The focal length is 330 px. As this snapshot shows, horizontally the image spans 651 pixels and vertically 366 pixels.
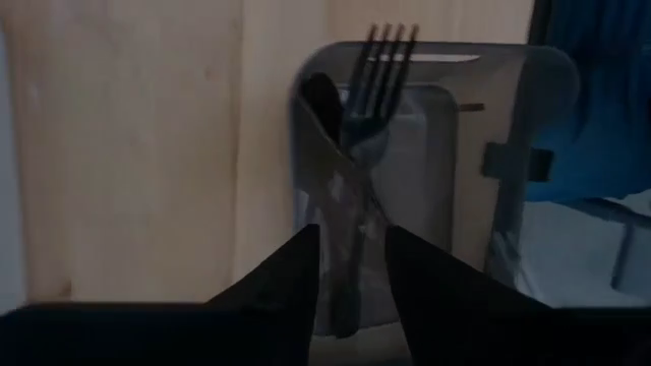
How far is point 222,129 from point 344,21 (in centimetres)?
10.2

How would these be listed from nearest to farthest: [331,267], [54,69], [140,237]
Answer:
[54,69], [140,237], [331,267]

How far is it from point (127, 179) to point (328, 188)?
12.2 cm

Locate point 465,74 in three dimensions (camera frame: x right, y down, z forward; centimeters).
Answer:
(9.8, -8.0, 23.4)

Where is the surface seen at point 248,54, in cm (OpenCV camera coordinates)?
(-4.7, -7.9, 19.6)

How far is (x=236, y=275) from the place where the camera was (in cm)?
22.2

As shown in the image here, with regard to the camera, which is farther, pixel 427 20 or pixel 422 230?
pixel 422 230

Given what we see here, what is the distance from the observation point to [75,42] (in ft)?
0.566

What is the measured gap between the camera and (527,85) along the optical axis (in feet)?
0.817

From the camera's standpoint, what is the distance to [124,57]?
0.180 m

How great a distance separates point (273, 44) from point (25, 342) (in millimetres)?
193

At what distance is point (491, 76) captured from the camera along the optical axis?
24.0 cm

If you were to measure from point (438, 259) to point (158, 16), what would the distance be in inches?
7.58

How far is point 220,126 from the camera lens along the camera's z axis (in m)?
0.200

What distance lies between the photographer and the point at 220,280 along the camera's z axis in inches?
8.66

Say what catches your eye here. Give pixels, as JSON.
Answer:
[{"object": "dark spoon", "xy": [324, 102]}, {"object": "dark fork", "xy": [368, 112]}]

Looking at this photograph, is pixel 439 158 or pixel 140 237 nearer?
pixel 140 237

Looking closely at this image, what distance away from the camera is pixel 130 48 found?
0.589ft
